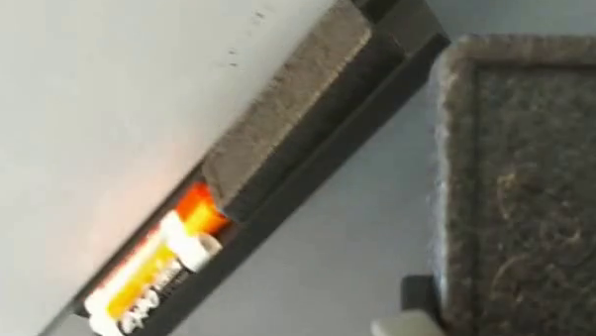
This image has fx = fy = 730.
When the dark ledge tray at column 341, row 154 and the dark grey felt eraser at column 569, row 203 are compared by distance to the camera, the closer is the dark grey felt eraser.
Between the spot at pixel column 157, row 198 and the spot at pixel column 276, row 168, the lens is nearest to the spot at pixel column 276, row 168.
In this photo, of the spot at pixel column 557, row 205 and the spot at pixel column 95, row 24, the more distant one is the spot at pixel column 95, row 24.
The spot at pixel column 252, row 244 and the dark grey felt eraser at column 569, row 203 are 347 millimetres apart.
